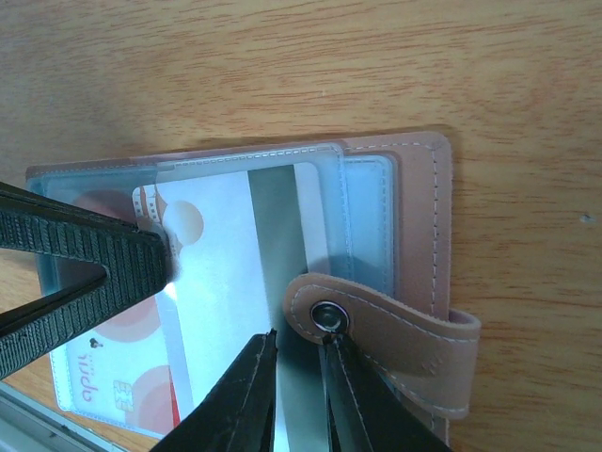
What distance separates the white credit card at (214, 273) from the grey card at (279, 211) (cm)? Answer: 2.8
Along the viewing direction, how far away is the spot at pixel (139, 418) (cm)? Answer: 13.1
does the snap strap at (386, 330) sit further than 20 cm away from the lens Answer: nope
